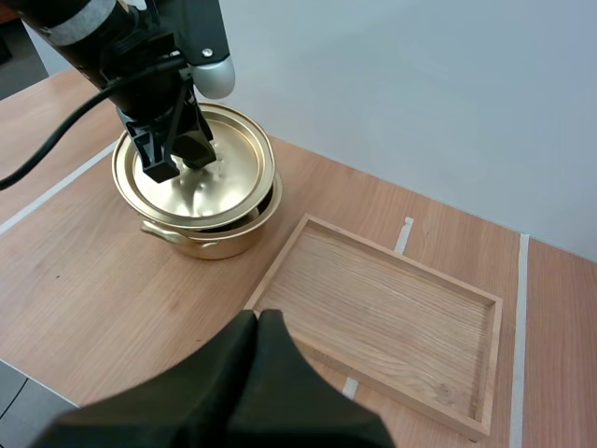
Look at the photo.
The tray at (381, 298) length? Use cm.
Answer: 25.7 cm
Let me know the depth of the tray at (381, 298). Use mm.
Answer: 420 mm
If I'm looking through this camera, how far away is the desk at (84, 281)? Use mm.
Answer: 398 mm
